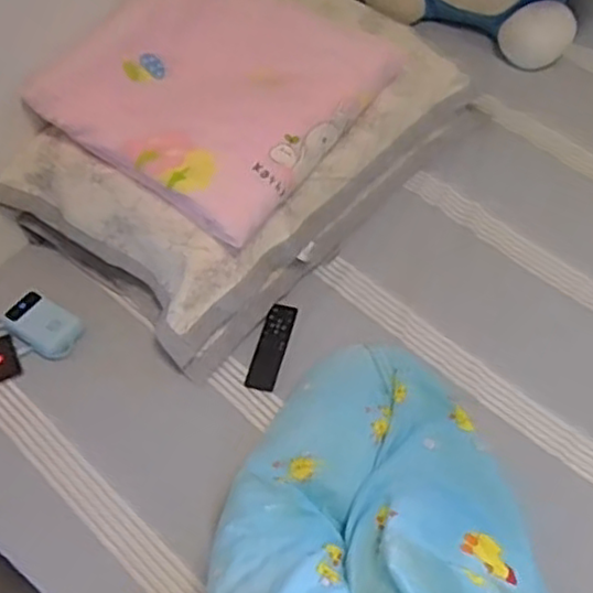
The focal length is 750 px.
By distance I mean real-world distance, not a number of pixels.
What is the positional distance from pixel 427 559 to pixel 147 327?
1.698 ft

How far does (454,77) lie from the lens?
115.9cm

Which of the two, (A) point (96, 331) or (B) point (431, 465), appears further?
(A) point (96, 331)

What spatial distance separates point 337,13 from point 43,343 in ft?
2.092

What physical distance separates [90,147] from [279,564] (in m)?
0.591

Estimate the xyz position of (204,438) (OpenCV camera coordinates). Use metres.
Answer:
(-0.121, 0.186, 1.000)

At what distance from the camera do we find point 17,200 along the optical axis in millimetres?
1066

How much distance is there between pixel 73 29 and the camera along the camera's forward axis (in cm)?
104.0

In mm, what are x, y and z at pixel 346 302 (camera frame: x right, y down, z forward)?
(73, 9, 1089)

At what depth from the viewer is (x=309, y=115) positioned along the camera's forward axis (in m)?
1.012

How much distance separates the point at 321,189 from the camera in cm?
107.2

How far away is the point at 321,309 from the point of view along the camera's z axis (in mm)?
1089

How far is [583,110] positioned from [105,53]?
828 mm

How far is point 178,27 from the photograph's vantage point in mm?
1047

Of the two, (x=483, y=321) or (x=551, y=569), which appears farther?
(x=483, y=321)

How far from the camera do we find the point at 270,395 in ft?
3.381

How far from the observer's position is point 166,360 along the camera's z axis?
104.8cm

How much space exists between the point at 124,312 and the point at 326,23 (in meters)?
0.508

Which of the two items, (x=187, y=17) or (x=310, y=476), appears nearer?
(x=310, y=476)

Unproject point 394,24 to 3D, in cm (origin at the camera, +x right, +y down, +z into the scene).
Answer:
(15.0, -41.7, 113.9)

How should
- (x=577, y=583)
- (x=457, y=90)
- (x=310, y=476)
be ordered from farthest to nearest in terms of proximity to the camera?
(x=457, y=90) → (x=577, y=583) → (x=310, y=476)

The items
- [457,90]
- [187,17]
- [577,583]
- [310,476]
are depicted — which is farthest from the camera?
[457,90]

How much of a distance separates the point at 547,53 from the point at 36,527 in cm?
110.6
